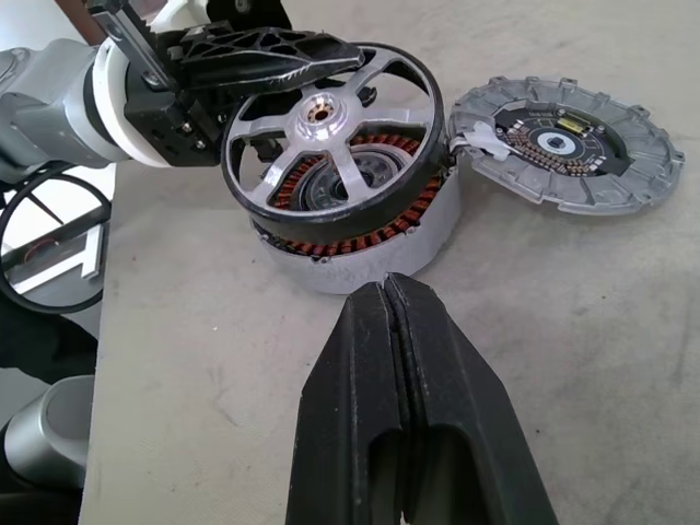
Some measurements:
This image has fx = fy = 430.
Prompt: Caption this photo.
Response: A robot gripper holds a spoked wheel-like part above an opened motor on a pale work surface.

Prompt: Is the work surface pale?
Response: Yes, it's a pale grey-beige.

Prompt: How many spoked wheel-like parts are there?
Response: Just one

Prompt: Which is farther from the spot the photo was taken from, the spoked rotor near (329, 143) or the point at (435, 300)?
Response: spoked rotor near (329, 143)

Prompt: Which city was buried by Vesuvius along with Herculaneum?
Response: Pompeii was buried when Vesuvius erupted in AD 79.

